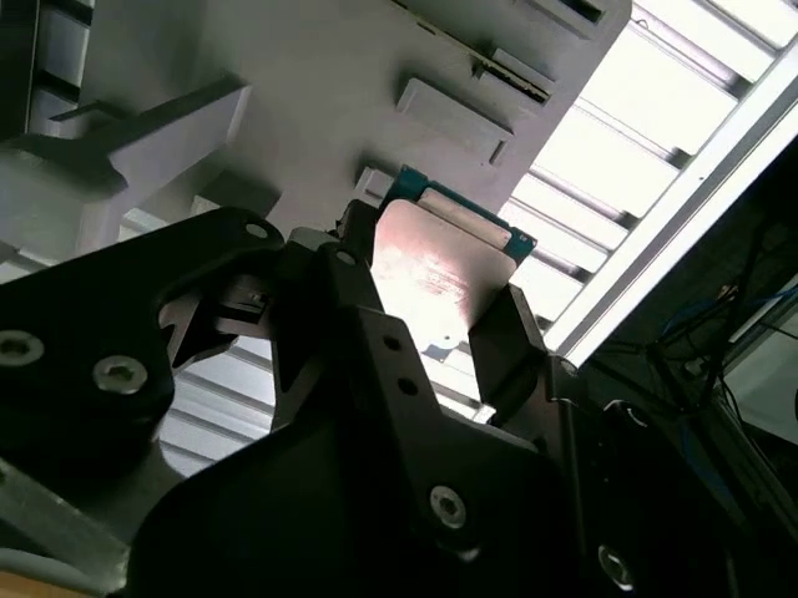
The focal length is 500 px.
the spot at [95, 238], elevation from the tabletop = 0.138 m
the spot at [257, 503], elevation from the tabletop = 0.221 m
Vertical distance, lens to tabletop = 0.256 m
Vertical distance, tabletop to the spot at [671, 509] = 0.204 m
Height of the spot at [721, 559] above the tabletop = 0.214 m
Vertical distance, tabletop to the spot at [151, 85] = 0.000 m
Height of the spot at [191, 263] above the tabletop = 0.179 m
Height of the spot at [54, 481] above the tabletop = 0.222 m
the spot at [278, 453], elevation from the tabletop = 0.212 m
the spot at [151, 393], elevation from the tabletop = 0.211 m
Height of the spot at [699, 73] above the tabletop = 0.000 m
